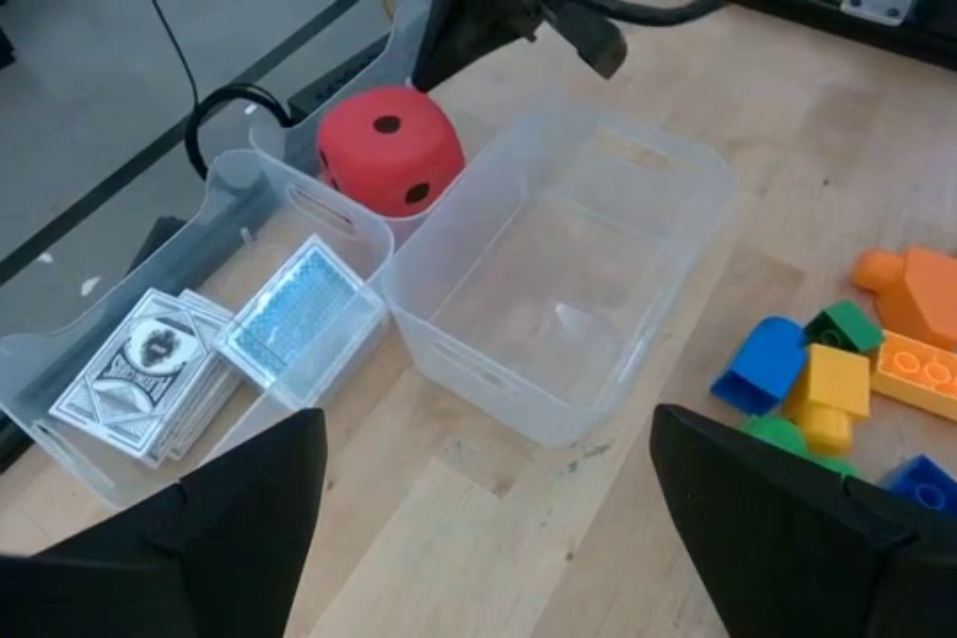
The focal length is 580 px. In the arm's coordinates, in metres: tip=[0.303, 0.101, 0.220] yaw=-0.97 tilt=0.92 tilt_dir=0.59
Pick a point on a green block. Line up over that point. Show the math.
Green block: at (839, 328)
Spot straight below the gripper: (449, 596)
Offset right in the image ≈ 0.234 m
Offset up in the image ≈ 0.139 m
Image right, in the arm's axes = (cos(yaw), sin(yaw)) = (cos(-0.97), sin(-0.97)) = (0.565, -0.825)
Image up, in the arm's axes = (-sin(yaw), cos(yaw)) = (0.825, 0.565)
Move = offset right × image right + offset up × image up = 0.234 × (0.565, -0.825) + 0.139 × (0.825, 0.565) = (0.247, -0.115) m
Goal = tip + move = (0.303, 0.101) + (0.247, -0.115) = (0.550, -0.014) m
Length of the move = √(0.247² + (-0.115)²) = 0.272 m
Lined up already (within 0.02 m)? 0.272 ≥ 0.02, so no
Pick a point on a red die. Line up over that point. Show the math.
Red die: at (389, 149)
Spot straight below the gripper: (449, 596)
Offset right in the image ≈ -0.034 m
Offset up in the image ≈ 0.238 m
Image right, in the arm's axes = (cos(yaw), sin(yaw)) = (cos(-0.97), sin(-0.97)) = (0.565, -0.825)
Image up, in the arm's axes = (-sin(yaw), cos(yaw)) = (0.825, 0.565)
Move = offset right × image right + offset up × image up = -0.034 × (0.565, -0.825) + 0.238 × (0.825, 0.565) = (0.177, 0.163) m
Goal = tip + move = (0.303, 0.101) + (0.177, 0.163) = (0.480, 0.264) m
Length of the move = √(0.177² + 0.163²) = 0.241 m
Lined up already (within 0.02 m)? 0.241 ≥ 0.02, so no
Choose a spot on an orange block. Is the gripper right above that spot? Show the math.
Orange block: at (929, 378)
Spot straight below the gripper: (449, 596)
Offset right in the image ≈ 0.278 m
Offset up in the image ≈ 0.108 m
Image right, in the arm's axes = (cos(yaw), sin(yaw)) = (cos(-0.97), sin(-0.97)) = (0.565, -0.825)
Image up, in the arm's axes = (-sin(yaw), cos(yaw)) = (0.825, 0.565)
Move = offset right × image right + offset up × image up = 0.278 × (0.565, -0.825) + 0.108 × (0.825, 0.565) = (0.246, -0.168) m
Goal = tip + move = (0.303, 0.101) + (0.246, -0.168) = (0.549, -0.067) m
Length of the move = √(0.246² + (-0.168)²) = 0.298 m
Lined up (within 0.02 m)? 0.298 ≥ 0.02, so no
